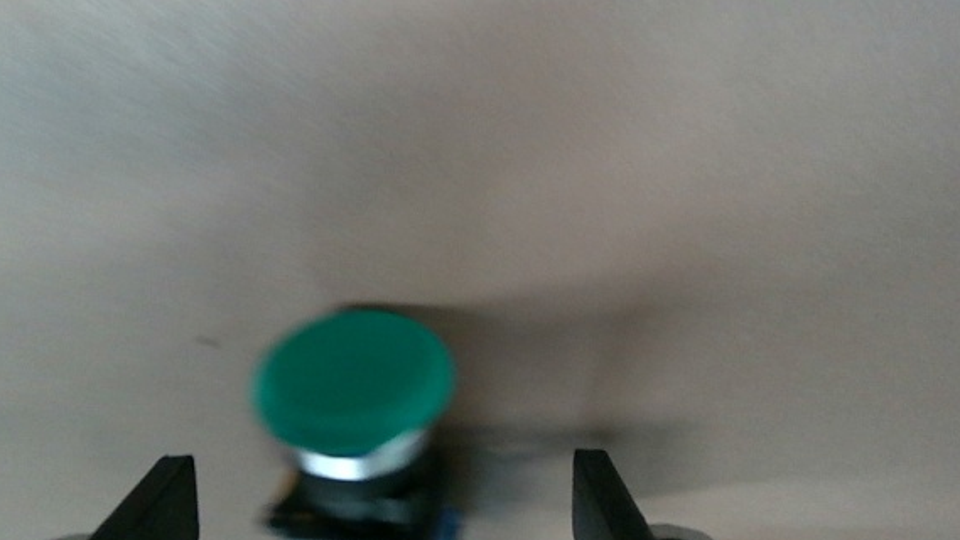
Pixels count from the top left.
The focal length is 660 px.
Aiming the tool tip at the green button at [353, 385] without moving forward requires 0.3 centimeters left and 3.6 centimeters up.
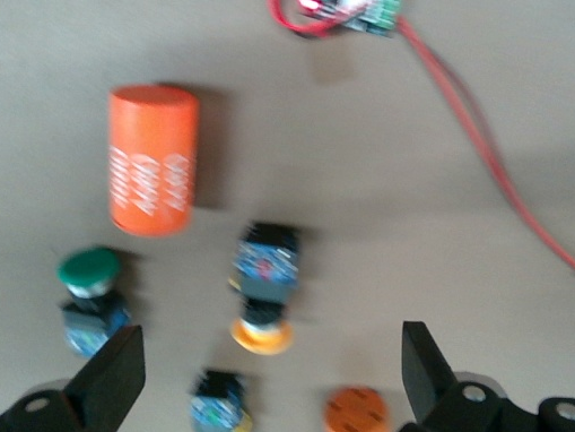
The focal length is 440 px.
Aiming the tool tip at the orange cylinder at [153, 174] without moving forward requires 7.4 centimeters left and 5.1 centimeters up.
